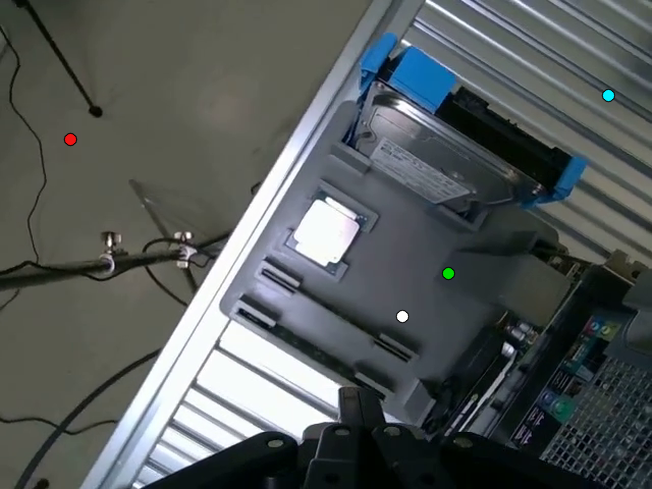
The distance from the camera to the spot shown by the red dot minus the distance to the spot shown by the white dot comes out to 0.86 m.
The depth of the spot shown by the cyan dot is 0.34 m.
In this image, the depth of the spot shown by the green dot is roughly 0.32 m.
